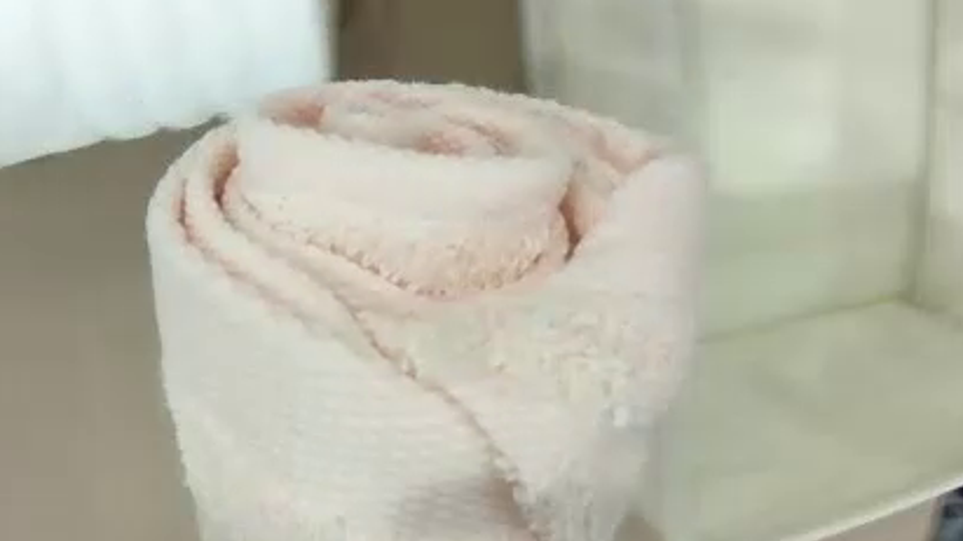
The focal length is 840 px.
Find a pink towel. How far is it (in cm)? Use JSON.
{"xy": [408, 387], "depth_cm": 8.0}
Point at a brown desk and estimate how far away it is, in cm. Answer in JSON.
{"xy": [29, 338], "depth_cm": 35.4}
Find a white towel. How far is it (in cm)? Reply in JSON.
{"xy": [43, 19], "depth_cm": 22.9}
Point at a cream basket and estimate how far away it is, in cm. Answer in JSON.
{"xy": [582, 10], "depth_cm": 26.0}
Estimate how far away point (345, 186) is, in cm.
8.7
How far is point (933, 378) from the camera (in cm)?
34.5
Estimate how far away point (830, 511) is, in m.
0.299
